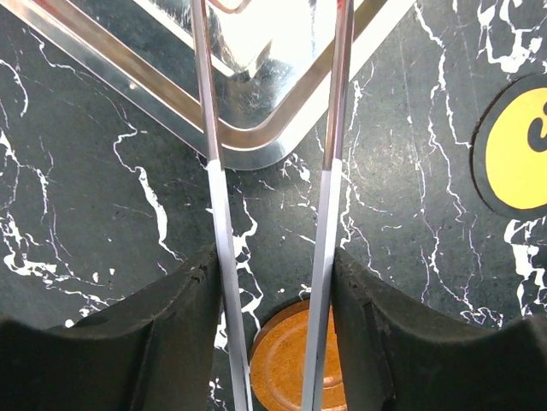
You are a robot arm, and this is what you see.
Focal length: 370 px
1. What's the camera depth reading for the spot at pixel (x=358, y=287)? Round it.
0.10 meters
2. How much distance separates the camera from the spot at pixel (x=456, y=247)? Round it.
0.24 meters
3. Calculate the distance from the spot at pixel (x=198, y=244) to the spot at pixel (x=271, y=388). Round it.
0.12 meters
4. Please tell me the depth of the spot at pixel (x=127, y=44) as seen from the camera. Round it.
0.19 meters
